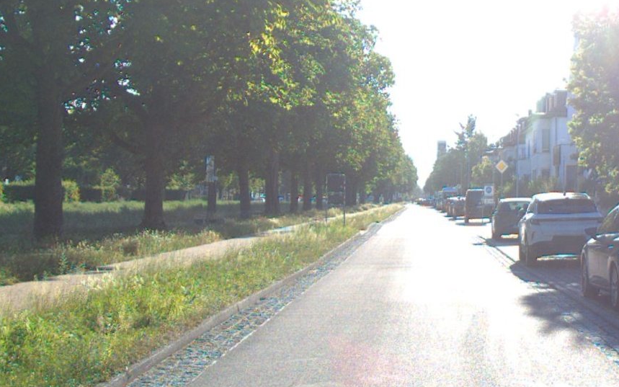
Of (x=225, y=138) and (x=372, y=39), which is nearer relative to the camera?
(x=225, y=138)

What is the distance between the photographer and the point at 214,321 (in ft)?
45.0

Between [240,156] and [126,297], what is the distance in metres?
43.7

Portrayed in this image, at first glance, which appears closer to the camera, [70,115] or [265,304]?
[265,304]

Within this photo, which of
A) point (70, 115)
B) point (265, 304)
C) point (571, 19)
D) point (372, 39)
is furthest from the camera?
point (372, 39)

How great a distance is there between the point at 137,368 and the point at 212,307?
4188 mm

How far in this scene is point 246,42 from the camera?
2717 cm

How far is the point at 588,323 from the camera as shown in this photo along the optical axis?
13.8 metres

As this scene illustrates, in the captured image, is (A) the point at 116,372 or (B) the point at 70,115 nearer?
(A) the point at 116,372

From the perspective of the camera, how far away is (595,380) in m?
9.45

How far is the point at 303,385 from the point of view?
30.5ft

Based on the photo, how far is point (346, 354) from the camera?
10.9m

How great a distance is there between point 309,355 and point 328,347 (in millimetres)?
636

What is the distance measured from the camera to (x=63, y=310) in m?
12.7

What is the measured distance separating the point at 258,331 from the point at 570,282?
30.1ft

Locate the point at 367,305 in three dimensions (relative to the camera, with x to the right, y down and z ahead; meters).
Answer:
(0.79, 1.44, 15.82)

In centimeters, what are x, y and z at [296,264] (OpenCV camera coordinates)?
(-26, 139, 2425)

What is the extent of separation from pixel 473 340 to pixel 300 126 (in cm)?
4262

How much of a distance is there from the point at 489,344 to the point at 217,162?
4123cm

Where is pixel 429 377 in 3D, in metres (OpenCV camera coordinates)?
(1.00, 1.46, 9.67)

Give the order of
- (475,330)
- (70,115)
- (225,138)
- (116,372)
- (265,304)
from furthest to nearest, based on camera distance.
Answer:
(225,138) → (70,115) → (265,304) → (475,330) → (116,372)

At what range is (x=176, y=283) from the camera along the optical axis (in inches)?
632

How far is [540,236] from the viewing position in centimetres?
2607
